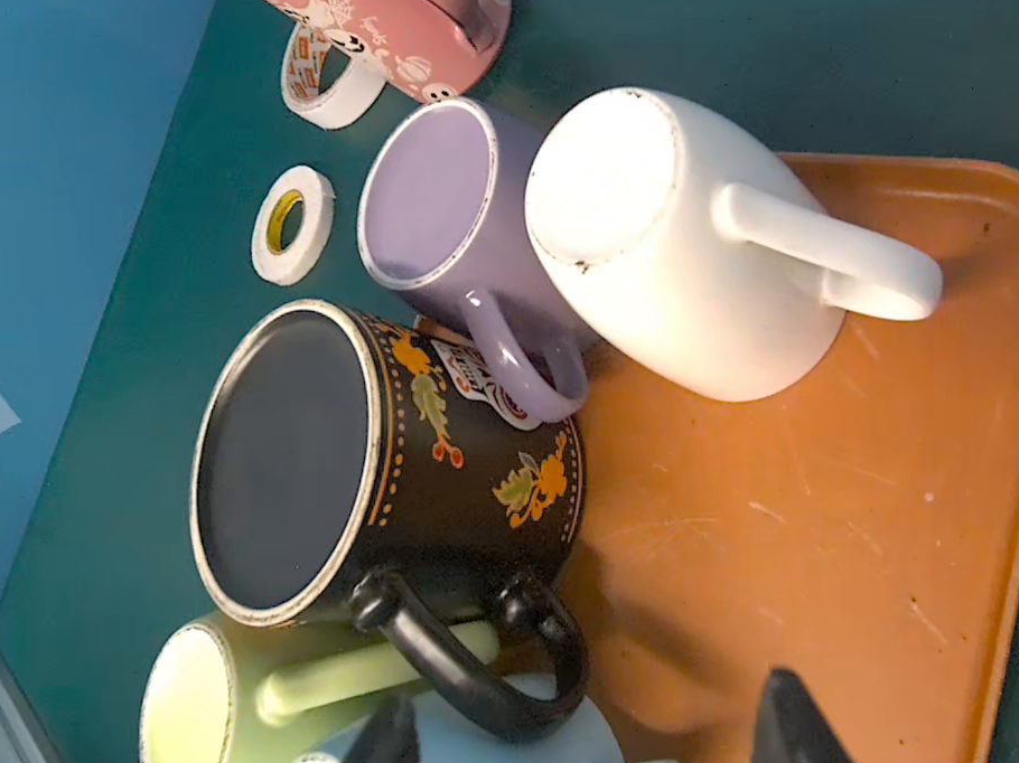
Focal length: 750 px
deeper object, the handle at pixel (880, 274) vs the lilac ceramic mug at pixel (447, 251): the lilac ceramic mug
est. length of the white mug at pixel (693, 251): 5 inches
